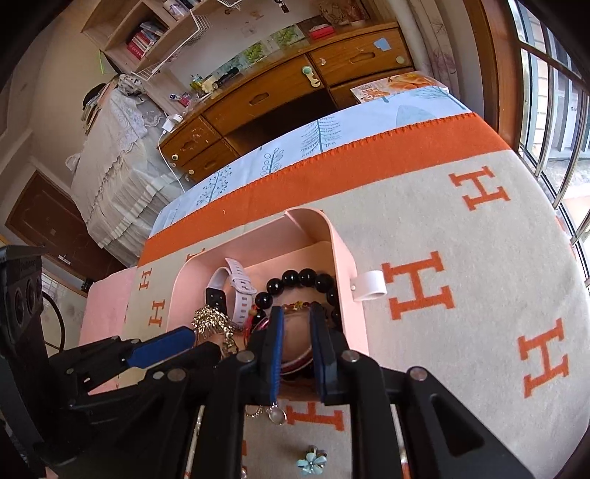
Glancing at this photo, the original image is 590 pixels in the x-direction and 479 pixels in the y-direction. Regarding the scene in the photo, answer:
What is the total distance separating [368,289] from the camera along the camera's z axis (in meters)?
0.130

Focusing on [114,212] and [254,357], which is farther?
[114,212]

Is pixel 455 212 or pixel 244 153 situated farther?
pixel 244 153

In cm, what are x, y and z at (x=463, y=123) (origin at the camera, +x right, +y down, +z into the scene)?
(19.4, -15.0, 17.3)

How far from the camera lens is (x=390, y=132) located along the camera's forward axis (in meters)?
0.221

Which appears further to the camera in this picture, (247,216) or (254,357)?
(247,216)

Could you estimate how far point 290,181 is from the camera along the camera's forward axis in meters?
0.268

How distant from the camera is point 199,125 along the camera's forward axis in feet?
2.640

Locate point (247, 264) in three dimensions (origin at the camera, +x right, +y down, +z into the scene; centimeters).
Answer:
(-4.9, 1.0, 22.6)

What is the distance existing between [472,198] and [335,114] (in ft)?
0.838

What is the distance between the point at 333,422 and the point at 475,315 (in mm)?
121

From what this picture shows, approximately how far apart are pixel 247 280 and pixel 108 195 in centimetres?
159.3

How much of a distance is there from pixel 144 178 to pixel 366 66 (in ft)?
3.815

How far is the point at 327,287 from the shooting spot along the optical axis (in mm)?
166

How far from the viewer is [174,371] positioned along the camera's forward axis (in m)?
0.065

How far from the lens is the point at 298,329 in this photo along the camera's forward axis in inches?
6.69

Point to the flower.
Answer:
[312,462]

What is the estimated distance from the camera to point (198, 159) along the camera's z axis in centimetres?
98.0
